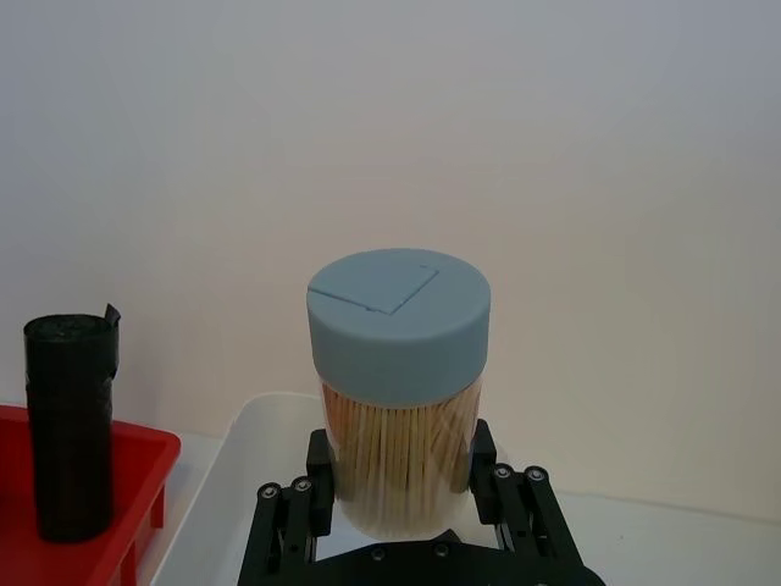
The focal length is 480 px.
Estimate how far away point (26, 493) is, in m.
0.35
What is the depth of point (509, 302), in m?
0.41
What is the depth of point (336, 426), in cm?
12.5
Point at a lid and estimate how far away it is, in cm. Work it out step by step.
Pixel: (397, 314)
Edges: (310, 327), (487, 327)
Size in pixels = 487 − 310 = 177 px
True size ≈ 4.1 cm
Depth = focal length × true size ÷ size in pixels = 480 × 4.1 ÷ 177 = 11.1 cm
